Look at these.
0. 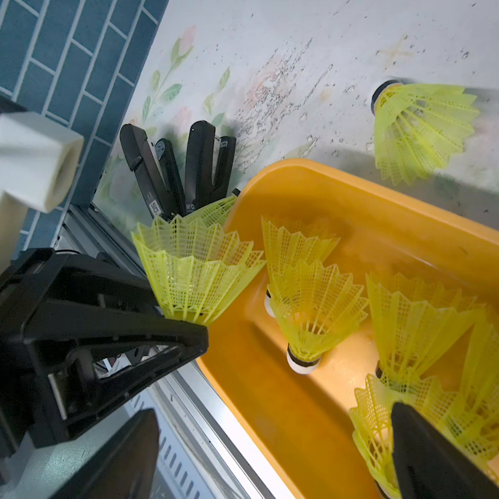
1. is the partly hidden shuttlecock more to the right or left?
right
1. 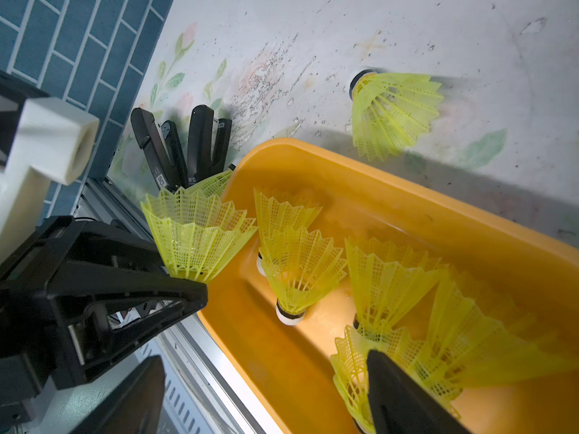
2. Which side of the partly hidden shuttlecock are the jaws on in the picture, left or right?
left
